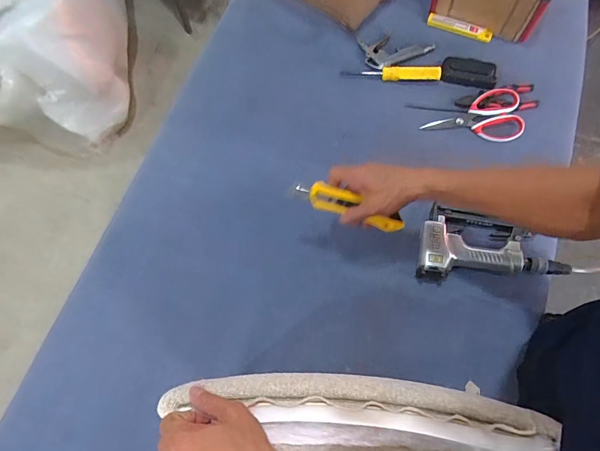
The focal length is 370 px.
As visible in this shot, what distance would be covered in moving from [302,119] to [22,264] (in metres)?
1.386

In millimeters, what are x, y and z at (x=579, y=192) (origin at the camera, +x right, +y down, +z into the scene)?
(312, -37, 369)

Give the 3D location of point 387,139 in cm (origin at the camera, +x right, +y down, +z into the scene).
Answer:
(17.3, -16.6, 69.6)

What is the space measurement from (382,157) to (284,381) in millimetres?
468

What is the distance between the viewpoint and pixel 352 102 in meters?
0.713

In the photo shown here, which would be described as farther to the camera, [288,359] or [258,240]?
[258,240]

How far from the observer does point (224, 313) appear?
0.618 meters

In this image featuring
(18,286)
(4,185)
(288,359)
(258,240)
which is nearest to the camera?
(288,359)

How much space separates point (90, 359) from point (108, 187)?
3.756 ft

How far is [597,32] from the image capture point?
4.440ft

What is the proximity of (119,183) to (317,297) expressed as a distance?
1334 millimetres

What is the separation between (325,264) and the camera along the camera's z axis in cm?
61.7

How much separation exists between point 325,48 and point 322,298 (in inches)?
19.17

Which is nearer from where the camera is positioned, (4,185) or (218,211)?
(218,211)

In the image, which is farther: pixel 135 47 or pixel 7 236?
pixel 135 47

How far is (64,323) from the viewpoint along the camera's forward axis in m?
0.624

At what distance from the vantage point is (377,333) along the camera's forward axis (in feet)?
1.954

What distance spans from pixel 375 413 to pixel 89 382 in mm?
474

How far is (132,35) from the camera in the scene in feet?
5.942

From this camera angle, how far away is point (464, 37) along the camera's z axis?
732mm

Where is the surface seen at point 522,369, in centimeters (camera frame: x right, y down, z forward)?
(33.3, 21.3, 50.0)

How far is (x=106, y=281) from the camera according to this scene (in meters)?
0.642

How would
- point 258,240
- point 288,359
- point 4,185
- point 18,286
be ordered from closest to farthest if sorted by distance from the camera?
point 288,359, point 258,240, point 18,286, point 4,185
